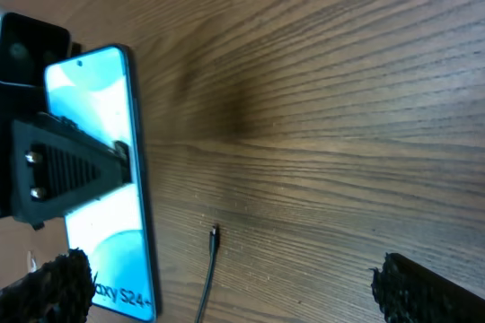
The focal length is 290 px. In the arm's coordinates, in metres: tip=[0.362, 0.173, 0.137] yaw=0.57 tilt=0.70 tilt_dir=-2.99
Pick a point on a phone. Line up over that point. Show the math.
Phone: pixel (89, 81)
Spot straight below the gripper: (368, 183)
Offset right in the picture ≈ -0.116 m
Offset up in the picture ≈ 0.067 m
Picture right, in the arm's axes = (cos(yaw), sin(yaw)) = (cos(0.57), sin(0.57)) = (0.842, 0.540)
Picture up, in the arm's axes = (-sin(yaw), cos(yaw)) = (-0.540, 0.842)
Move = offset right × picture right + offset up × picture up = -0.116 × (0.842, 0.540) + 0.067 × (-0.540, 0.842) = (-0.134, -0.006) m
New position = tip + move = (0.362, 0.173) + (-0.134, -0.006) = (0.228, 0.167) m
Length of the move = √((-0.134)² + (-0.006)²) = 0.134 m
Lined up before moving (within 0.02 m)? 0.134 ≥ 0.02, so no
